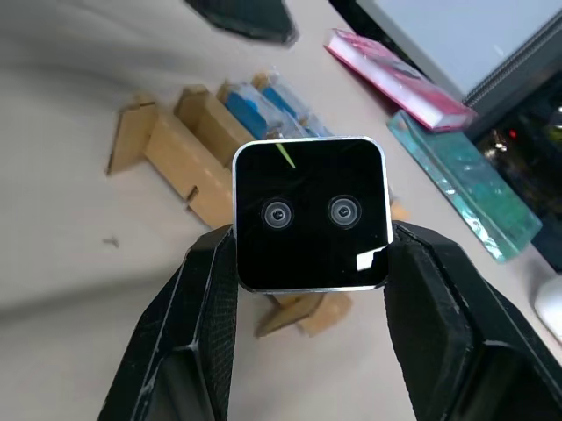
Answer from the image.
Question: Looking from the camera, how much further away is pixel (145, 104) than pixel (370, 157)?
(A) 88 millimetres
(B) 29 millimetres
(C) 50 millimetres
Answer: A

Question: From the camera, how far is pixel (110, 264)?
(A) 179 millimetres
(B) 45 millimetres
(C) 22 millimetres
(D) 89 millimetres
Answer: A

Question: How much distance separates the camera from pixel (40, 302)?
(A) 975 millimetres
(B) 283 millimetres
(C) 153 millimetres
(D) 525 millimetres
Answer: C

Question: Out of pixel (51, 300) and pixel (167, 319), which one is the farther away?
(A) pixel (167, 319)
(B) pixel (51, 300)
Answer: B

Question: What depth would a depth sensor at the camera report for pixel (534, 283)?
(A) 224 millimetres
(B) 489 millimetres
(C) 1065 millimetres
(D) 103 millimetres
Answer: B

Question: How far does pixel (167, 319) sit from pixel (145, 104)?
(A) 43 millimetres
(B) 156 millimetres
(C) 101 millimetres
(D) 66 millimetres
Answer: B

